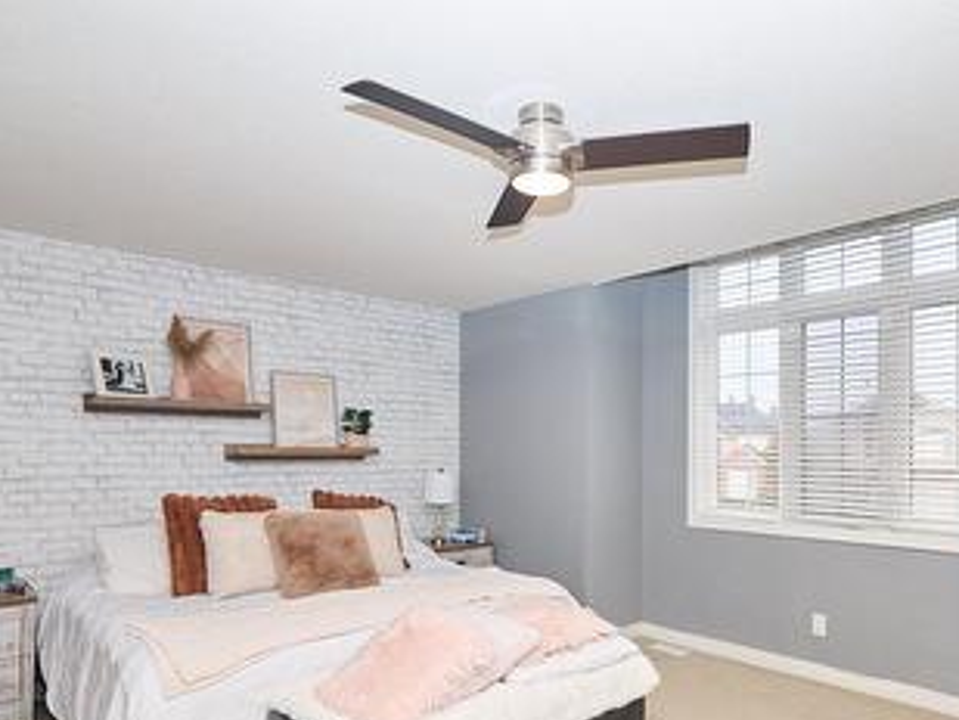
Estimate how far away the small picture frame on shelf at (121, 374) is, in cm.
376.7
